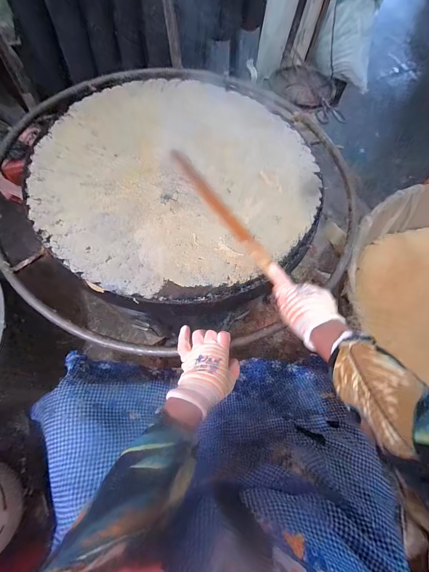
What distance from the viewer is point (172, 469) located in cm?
34.1

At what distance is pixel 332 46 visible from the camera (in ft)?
4.638

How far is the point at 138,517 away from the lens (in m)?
0.298

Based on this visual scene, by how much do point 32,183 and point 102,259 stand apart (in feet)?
0.740

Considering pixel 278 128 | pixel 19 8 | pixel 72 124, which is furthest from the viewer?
pixel 19 8

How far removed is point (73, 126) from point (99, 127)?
0.184ft

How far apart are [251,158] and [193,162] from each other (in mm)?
139

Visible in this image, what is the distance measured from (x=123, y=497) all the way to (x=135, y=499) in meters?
0.014

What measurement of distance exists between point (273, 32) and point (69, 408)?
1.613m

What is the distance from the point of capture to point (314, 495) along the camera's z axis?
15.77 inches

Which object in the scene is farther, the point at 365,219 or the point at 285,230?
the point at 365,219

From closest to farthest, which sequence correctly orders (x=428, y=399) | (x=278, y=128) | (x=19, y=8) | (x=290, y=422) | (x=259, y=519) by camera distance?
(x=428, y=399), (x=259, y=519), (x=290, y=422), (x=278, y=128), (x=19, y=8)

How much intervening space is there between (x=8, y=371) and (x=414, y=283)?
1.205m

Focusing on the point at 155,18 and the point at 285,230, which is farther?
the point at 155,18

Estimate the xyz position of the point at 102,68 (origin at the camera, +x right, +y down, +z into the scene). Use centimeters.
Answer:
(-42.5, -82.7, 103.1)

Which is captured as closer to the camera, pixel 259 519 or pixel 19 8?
pixel 259 519

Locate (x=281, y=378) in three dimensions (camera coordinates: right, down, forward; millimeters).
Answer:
(168, 233, 681)

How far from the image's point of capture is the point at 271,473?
0.446 meters

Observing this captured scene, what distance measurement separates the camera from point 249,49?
3.439 ft

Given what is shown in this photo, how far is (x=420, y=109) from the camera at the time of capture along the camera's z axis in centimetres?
177.3

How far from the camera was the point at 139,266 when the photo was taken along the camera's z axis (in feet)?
1.639

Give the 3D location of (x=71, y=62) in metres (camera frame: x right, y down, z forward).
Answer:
(-0.530, -0.832, 1.010)

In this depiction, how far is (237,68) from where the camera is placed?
1077 millimetres
